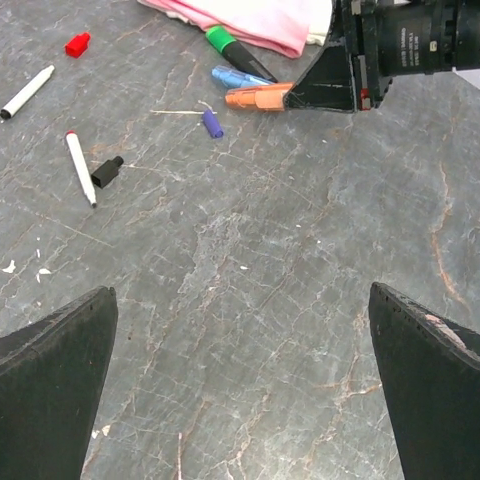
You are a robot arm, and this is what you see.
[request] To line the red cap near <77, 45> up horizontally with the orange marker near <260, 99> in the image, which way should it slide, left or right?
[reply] right
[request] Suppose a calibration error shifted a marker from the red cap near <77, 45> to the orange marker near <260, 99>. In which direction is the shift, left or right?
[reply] right
